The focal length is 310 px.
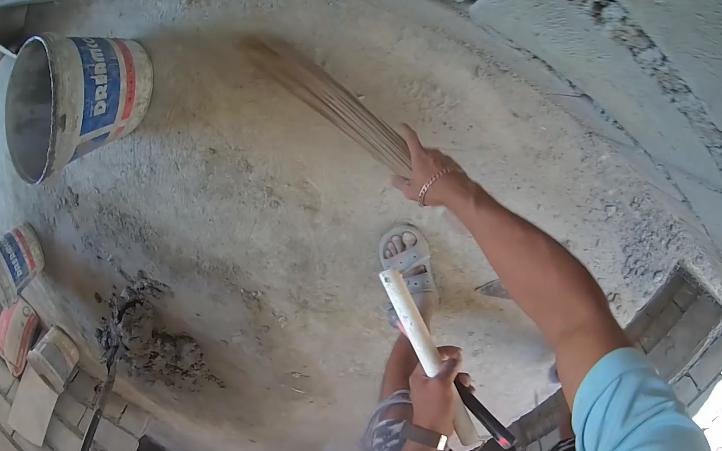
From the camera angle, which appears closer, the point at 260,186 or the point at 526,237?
the point at 526,237

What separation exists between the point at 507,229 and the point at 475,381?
0.82m

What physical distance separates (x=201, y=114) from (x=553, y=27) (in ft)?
2.25

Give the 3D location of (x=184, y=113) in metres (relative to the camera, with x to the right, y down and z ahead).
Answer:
(-0.422, -0.269, 0.624)

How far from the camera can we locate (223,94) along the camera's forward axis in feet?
1.96

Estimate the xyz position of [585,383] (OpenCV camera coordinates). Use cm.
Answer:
(17.1, 11.9, 17.1)

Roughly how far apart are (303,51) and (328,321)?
0.68m

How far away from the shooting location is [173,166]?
2.236 ft

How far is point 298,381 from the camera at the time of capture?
989mm

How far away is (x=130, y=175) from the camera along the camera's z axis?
697 millimetres

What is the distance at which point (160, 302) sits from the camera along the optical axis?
34.75 inches

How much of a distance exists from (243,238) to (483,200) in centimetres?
59.7

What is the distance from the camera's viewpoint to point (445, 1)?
342mm

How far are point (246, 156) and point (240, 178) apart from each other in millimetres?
58

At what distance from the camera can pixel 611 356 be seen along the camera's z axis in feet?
0.55

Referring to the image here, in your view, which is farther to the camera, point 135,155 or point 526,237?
point 135,155

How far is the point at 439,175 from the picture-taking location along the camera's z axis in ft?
1.34

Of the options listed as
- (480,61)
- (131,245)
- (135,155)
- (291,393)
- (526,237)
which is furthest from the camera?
(291,393)

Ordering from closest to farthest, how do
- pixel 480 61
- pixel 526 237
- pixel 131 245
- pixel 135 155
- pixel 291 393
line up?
pixel 526 237
pixel 480 61
pixel 135 155
pixel 131 245
pixel 291 393

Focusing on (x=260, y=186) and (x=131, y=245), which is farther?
(x=131, y=245)

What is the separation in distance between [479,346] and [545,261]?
0.69 m

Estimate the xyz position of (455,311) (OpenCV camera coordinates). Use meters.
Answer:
(0.252, 0.230, 0.791)

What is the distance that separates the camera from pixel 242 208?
71.5cm
